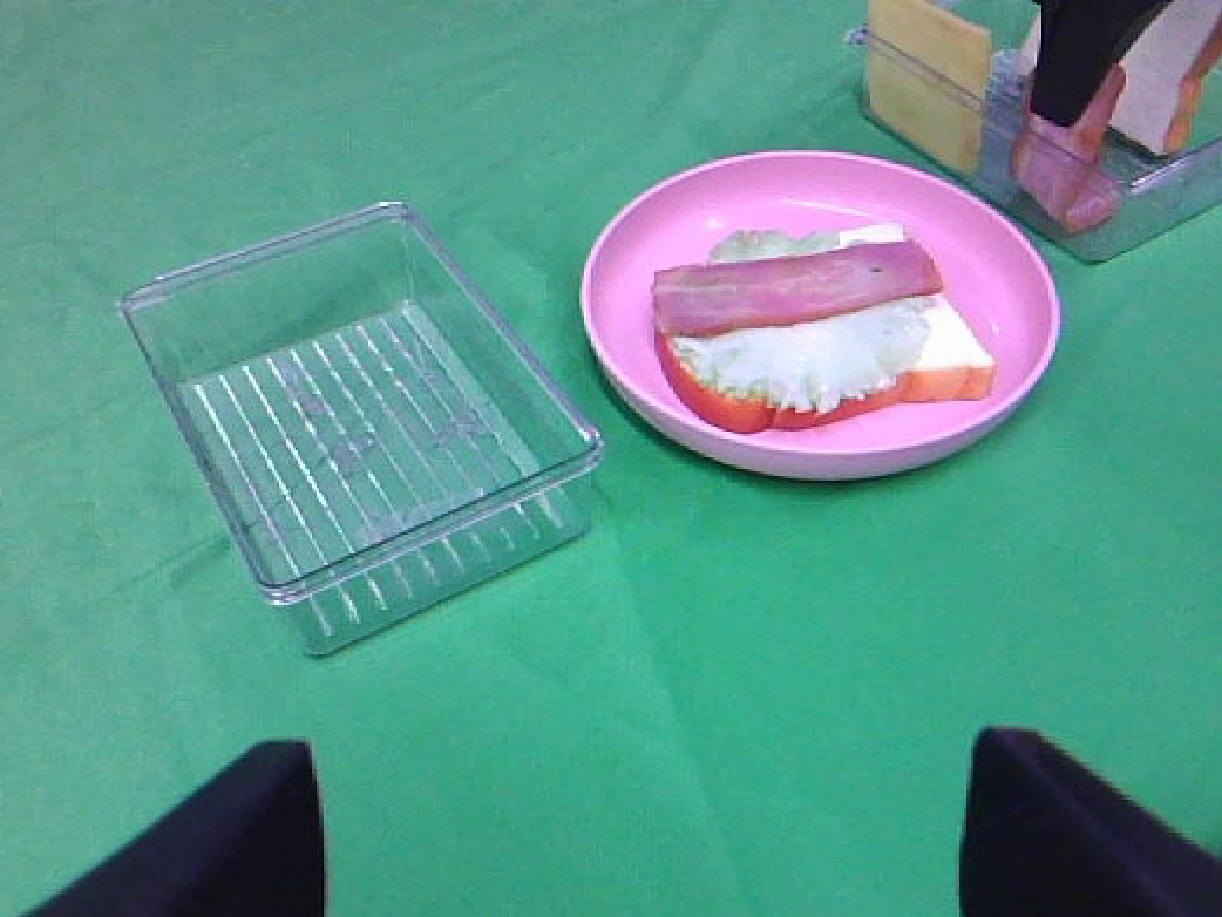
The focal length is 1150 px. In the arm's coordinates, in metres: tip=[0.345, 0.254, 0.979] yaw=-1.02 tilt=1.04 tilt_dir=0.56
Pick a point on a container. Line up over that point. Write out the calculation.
Container: pixel (390, 451)
Spot straight below the gripper: below the picture
Error right in the picture ≈ -0.104 m
Error up in the picture ≈ 0.281 m
Picture right, in the arm's axes = (cos(yaw), sin(yaw)) = (cos(-1.02), sin(-1.02)) = (0.523, -0.852)
Picture up, in the arm's axes = (-sin(yaw), cos(yaw)) = (0.852, 0.523)
Move = error right · picture right + error up · picture up = -0.104 · (0.523, -0.852) + 0.281 · (0.852, 0.523) = (0.185, 0.236) m
Goal = tip + move = (0.345, 0.254) + (0.185, 0.236) = (0.530, 0.490) m
Length of the move = √(0.185² + 0.236²) = 0.300 m
Lined up to begin with (within 0.02 m)? 0.300 ≥ 0.02, so no
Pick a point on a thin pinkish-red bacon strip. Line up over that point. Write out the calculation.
Thin pinkish-red bacon strip: pixel (714, 299)
Spot straight below the gripper: below the picture
Error right in the picture ≈ 0.036 m
Error up in the picture ≈ 0.347 m
Picture right, in the arm's axes = (cos(yaw), sin(yaw)) = (cos(-1.02), sin(-1.02)) = (0.523, -0.852)
Picture up, in the arm's axes = (-sin(yaw), cos(yaw)) = (0.852, 0.523)
Move = error right · picture right + error up · picture up = 0.036 · (0.523, -0.852) + 0.347 · (0.852, 0.523) = (0.314, 0.151) m
Goal = tip + move = (0.345, 0.254) + (0.314, 0.151) = (0.659, 0.405) m
Length of the move = √(0.314² + 0.151²) = 0.348 m
Lined up to begin with (within 0.02 m)? 0.348 ≥ 0.02, so no
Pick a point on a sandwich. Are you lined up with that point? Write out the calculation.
Sandwich: pixel (826, 327)
Spot straight below the gripper: below the picture
Error right in the picture ≈ 0.084 m
Error up in the picture ≈ 0.328 m
Picture right, in the arm's axes = (cos(yaw), sin(yaw)) = (cos(-1.02), sin(-1.02)) = (0.523, -0.852)
Picture up, in the arm's axes = (-sin(yaw), cos(yaw)) = (0.852, 0.523)
Move = error right · picture right + error up · picture up = 0.084 · (0.523, -0.852) + 0.328 · (0.852, 0.523) = (0.323, 0.100) m
Goal = tip + move = (0.345, 0.254) + (0.323, 0.100) = (0.668, 0.354) m
Length of the move = √(0.323² + 0.100²) = 0.338 m
Lined up (within 0.02 m)? 0.338 ≥ 0.02, so no
